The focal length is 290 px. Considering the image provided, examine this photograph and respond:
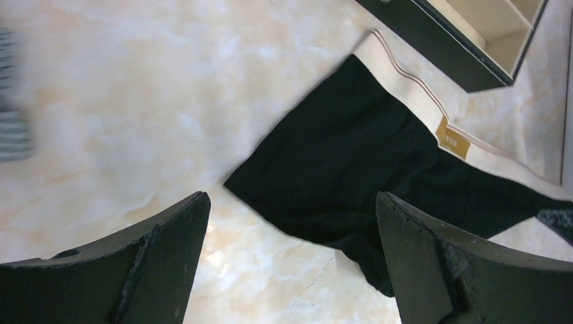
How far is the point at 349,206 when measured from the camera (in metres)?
0.282

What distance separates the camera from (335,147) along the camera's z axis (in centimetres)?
27.3

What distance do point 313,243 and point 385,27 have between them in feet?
0.731

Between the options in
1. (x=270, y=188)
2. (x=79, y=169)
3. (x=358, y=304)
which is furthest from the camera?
(x=358, y=304)

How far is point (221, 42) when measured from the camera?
236mm

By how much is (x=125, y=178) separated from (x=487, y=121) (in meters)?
0.386

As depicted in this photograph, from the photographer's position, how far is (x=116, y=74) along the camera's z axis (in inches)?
8.35

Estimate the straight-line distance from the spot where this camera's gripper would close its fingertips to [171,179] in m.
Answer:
0.124

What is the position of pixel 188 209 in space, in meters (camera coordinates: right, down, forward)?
(-0.043, 0.020, 0.122)

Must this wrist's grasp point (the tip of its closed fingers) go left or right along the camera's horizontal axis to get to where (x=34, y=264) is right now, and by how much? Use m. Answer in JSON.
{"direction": "left", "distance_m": 0.046}

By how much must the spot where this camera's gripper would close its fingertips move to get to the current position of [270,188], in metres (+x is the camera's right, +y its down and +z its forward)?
(-0.018, 0.004, 0.107)

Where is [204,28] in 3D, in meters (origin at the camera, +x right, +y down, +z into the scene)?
(-0.069, -0.106, 0.231)

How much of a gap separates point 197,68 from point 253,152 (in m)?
0.081

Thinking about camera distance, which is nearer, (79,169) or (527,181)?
(79,169)

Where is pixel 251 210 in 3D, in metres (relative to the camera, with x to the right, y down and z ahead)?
(-0.034, 0.042, 0.254)

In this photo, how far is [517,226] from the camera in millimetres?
376

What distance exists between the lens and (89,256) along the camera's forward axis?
7.0cm

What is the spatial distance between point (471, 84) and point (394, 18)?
11.5 centimetres

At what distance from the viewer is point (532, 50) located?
36.5cm

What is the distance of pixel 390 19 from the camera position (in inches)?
10.95

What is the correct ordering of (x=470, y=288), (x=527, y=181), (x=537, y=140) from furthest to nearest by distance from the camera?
(x=537, y=140), (x=527, y=181), (x=470, y=288)

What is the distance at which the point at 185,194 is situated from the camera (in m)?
0.234

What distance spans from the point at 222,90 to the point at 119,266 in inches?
7.30

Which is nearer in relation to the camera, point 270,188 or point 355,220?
point 270,188

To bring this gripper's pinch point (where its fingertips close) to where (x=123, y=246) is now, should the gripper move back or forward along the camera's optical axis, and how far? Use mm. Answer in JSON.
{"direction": "back", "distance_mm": 69}

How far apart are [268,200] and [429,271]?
17.7 cm
